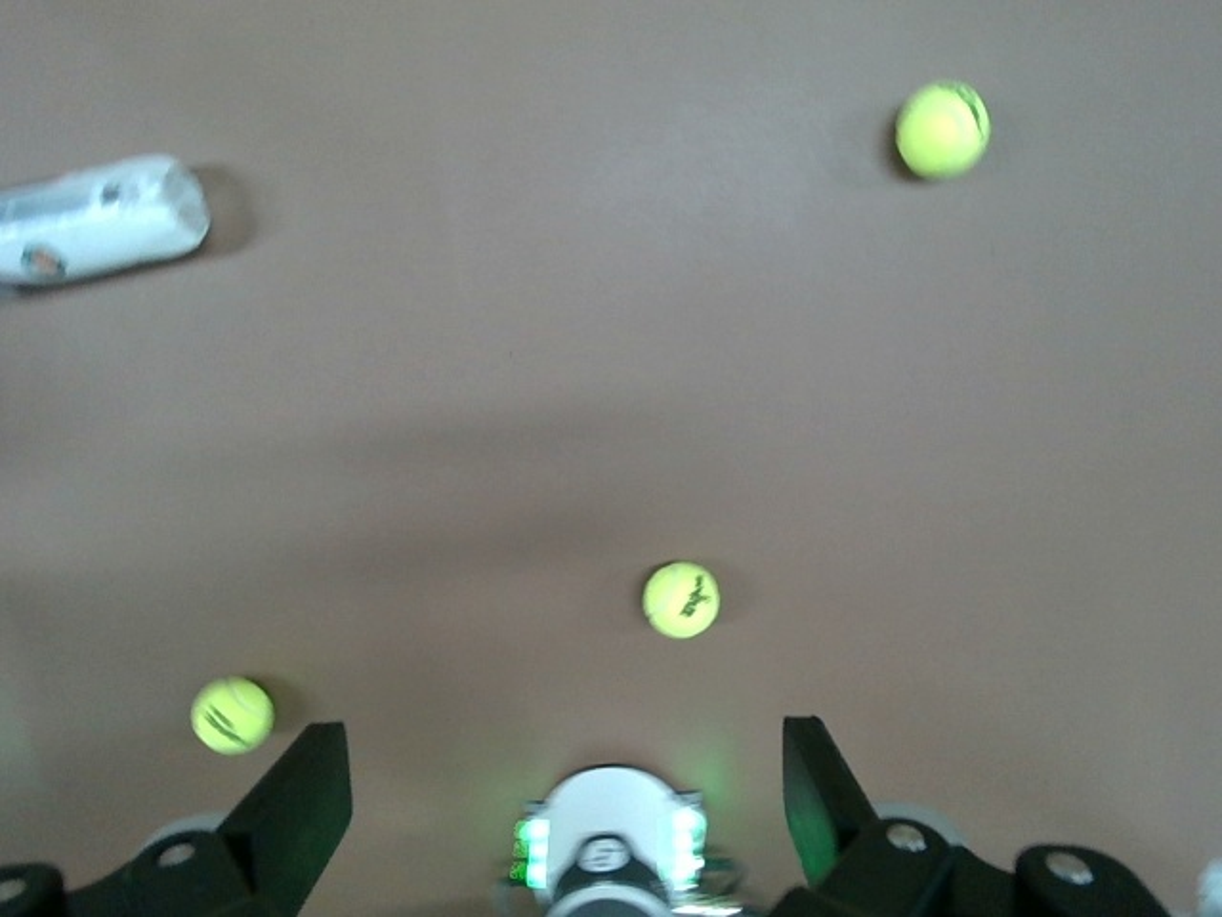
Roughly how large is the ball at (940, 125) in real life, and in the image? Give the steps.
True span ≈ 7.0 cm
Opposite edges: (928, 87), (957, 174)
Span in pixels = √((957 − 928)² + (174 − 87)²) = 92 px
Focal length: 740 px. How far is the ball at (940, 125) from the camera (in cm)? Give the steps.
Distance = focal length × true span / span in pixels = 740 × 7.0 / 92 = 56.3 cm
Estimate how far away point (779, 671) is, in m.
0.753
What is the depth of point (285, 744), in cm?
78.6
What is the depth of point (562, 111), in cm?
61.9
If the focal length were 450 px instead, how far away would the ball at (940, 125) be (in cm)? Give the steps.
Distance = focal length × true span / span in pixels = 450 × 7.0 / 92 = 34.2 cm
